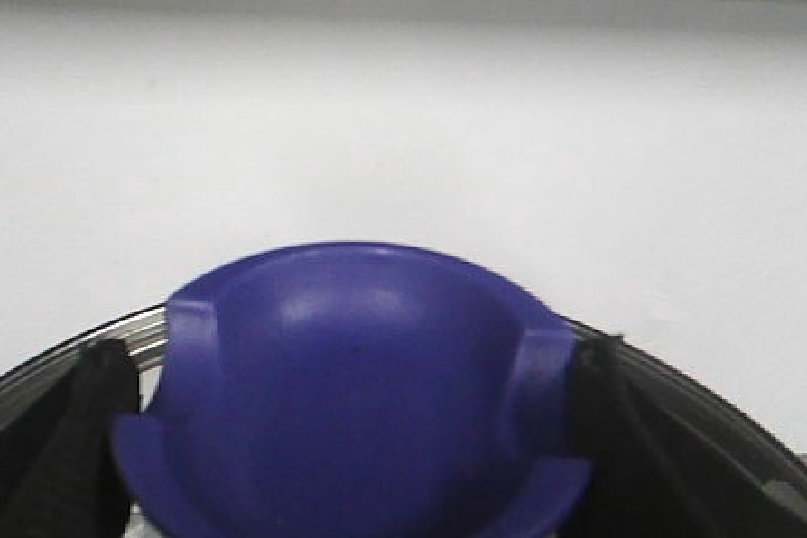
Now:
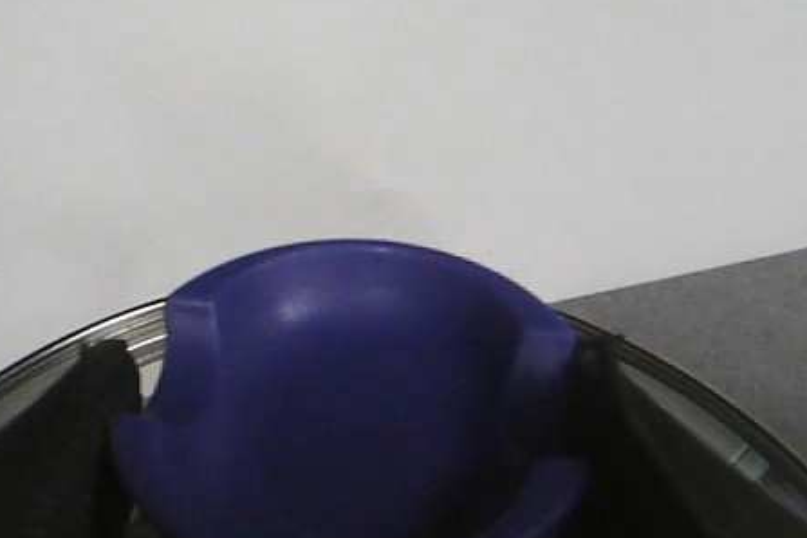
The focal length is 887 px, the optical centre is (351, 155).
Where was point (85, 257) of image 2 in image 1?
hidden
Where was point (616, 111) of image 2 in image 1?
out of view
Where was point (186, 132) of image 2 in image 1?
[476, 249]
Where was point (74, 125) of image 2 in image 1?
[383, 235]
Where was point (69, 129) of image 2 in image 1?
[379, 237]
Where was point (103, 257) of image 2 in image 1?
hidden
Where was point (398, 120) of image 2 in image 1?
[672, 253]
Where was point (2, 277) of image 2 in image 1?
hidden
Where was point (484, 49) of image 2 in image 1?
[766, 192]
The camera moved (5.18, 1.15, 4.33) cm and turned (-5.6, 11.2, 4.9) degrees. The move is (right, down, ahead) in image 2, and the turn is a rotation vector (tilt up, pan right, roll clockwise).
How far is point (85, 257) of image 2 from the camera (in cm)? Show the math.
In image 1: hidden, so can't triangulate
Estimated depth ≈ 41.3 cm
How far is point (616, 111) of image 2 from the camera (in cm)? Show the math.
In image 1: out of view, so can't triangulate
Estimated depth ≈ 50.8 cm
